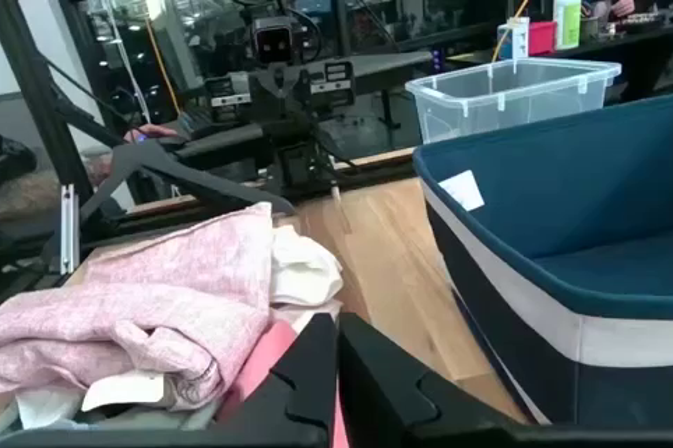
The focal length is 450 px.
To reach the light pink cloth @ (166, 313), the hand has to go left.
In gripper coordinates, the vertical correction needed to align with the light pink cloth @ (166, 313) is 10.2 cm down.
